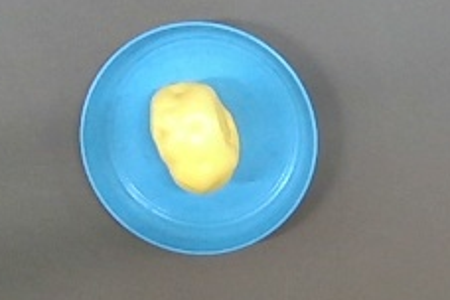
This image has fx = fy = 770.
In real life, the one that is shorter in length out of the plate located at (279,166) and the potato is the potato.
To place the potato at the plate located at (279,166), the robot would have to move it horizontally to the right in the image.
